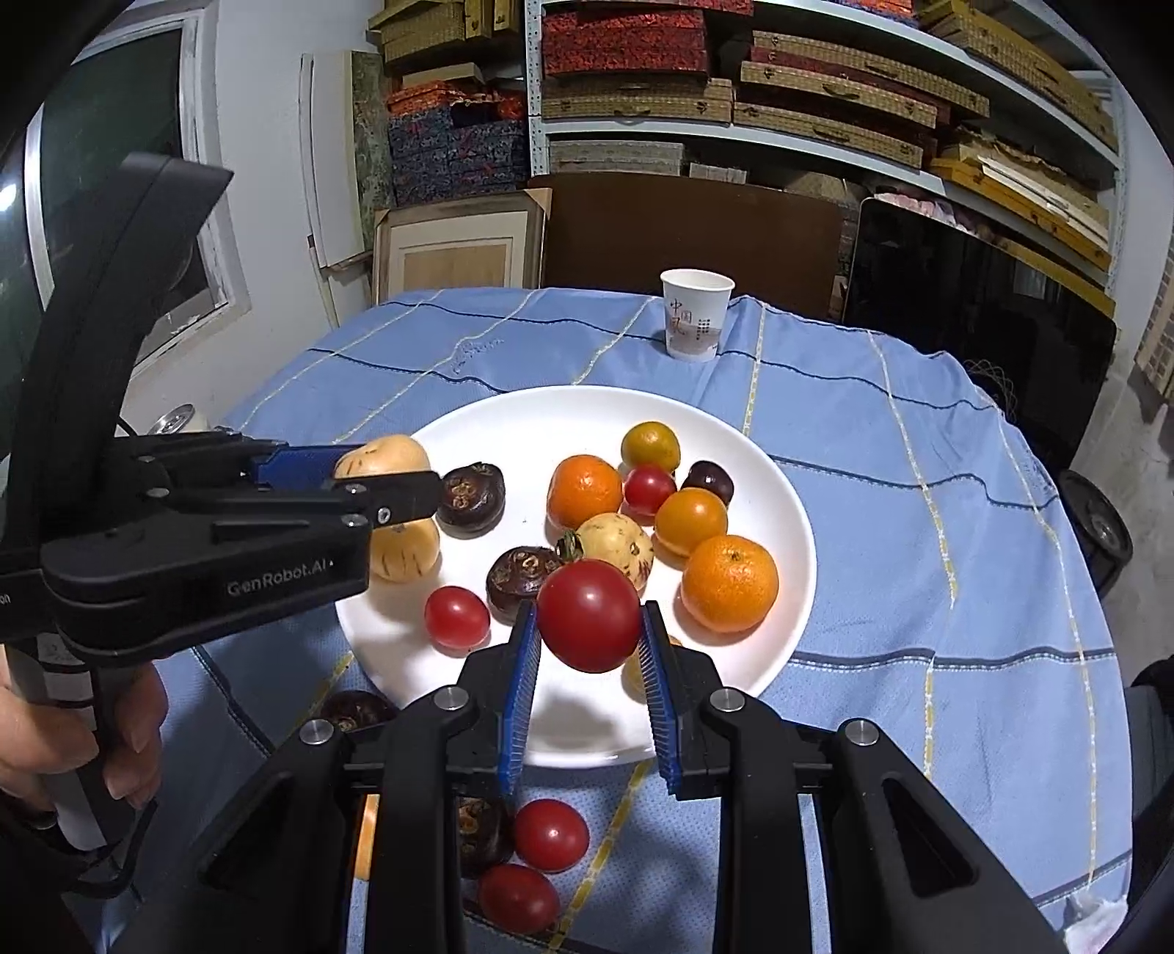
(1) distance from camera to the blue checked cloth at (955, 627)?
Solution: About 0.201 m
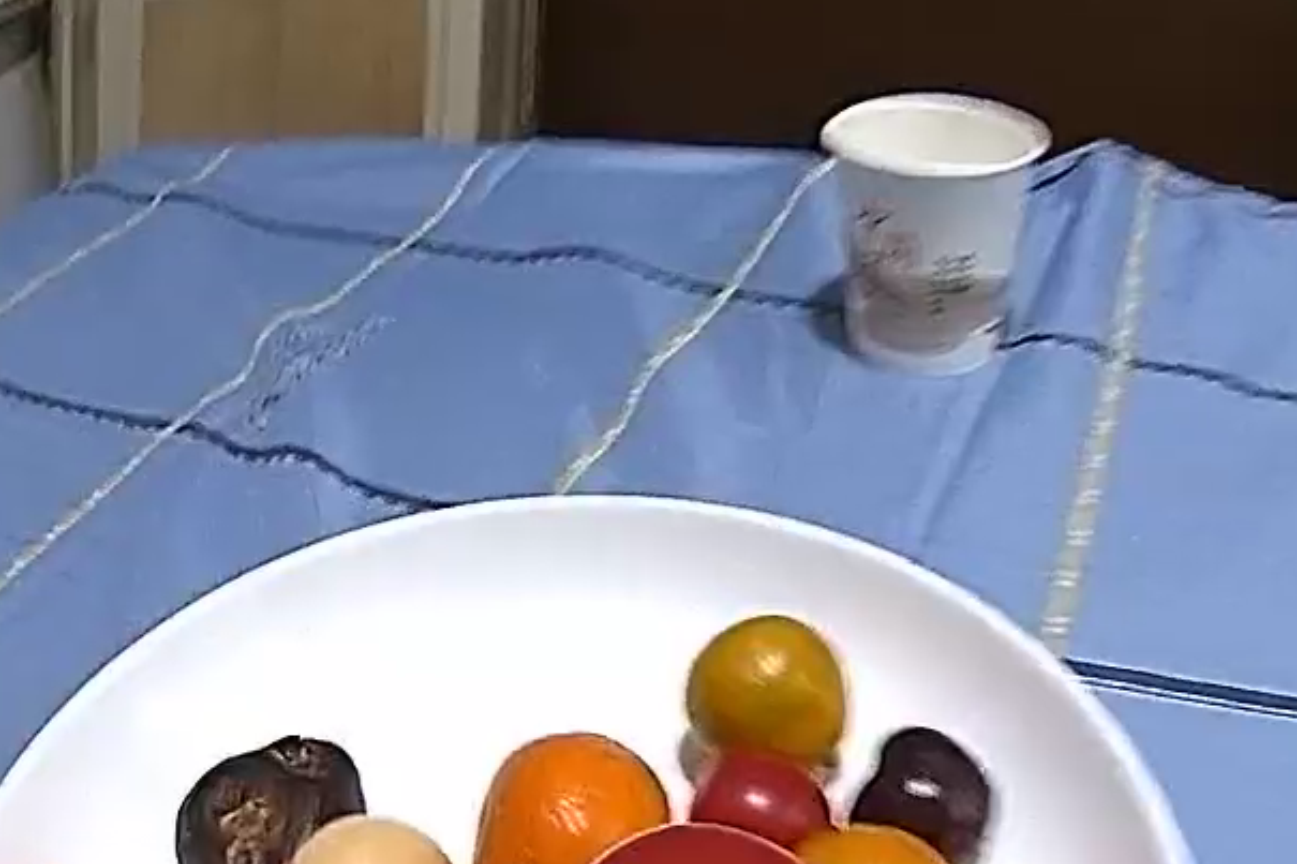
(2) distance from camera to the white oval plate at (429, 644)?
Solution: About 0.331 m
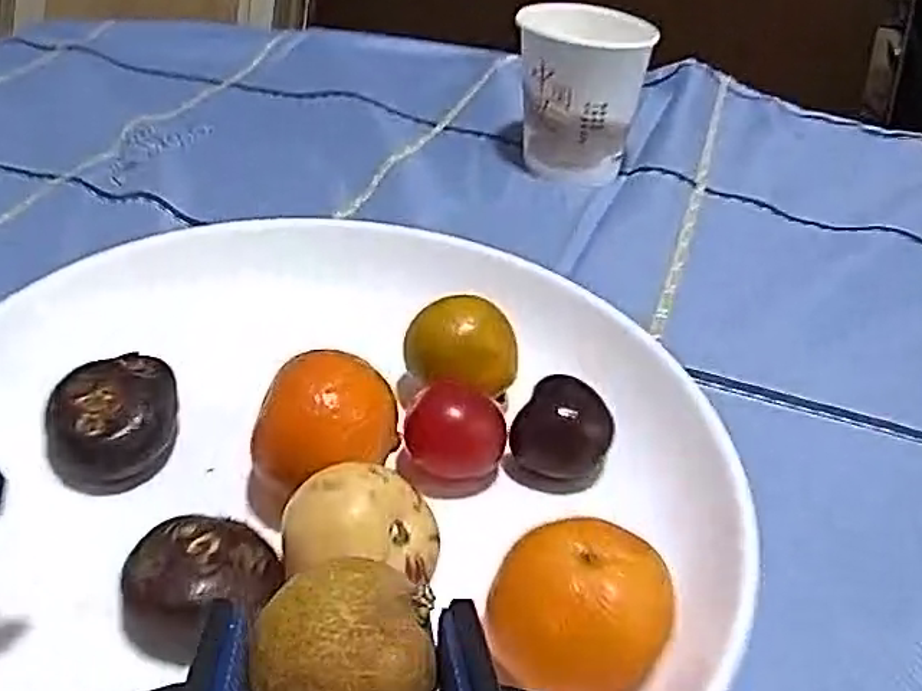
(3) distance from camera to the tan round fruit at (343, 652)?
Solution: About 0.109 m
